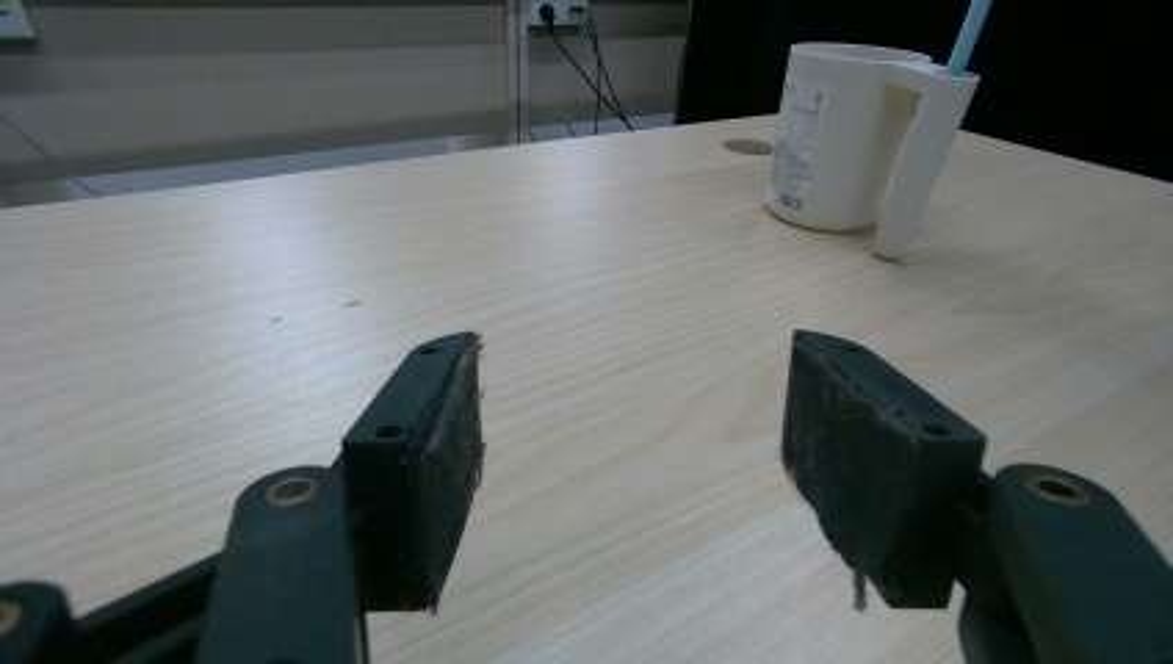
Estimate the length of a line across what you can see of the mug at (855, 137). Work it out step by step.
Physical size ≈ 9.2 cm
Edges: (781, 110), (939, 169)
Size in pixels = √((939 − 781)² + (169 − 110)²) = 169 px
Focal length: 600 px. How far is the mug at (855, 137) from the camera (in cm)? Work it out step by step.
Distance from the camera = focal length × physical size ÷ size in pixels = 600 × 9.2 ÷ 169 = 32.7 cm
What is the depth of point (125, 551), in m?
0.162
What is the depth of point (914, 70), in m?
0.291
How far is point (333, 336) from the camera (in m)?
0.253
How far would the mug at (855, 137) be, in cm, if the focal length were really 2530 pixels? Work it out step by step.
Distance from the camera = focal length × physical size ÷ size in pixels = 2530 × 9.2 ÷ 169 = 137.7 cm
